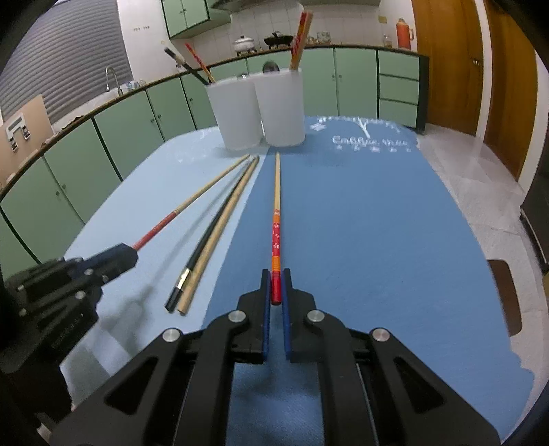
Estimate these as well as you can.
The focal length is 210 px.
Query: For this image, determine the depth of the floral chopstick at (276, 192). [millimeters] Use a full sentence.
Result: The floral chopstick at (276, 192) has a depth from the camera of 217mm.
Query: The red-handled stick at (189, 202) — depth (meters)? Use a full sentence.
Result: The red-handled stick at (189, 202) appears at a camera distance of 0.217m.
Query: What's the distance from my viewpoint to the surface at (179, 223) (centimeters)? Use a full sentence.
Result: Seen from the camera, the surface at (179, 223) lies at a depth of 22.3cm.
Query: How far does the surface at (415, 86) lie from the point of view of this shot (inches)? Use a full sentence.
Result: The distance between the lens and the surface at (415, 86) is 46.3in.
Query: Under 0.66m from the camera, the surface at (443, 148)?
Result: No.
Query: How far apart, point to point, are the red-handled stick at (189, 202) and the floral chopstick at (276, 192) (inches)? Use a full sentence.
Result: The vector from the red-handled stick at (189, 202) to the floral chopstick at (276, 192) has a length of 3.8in.
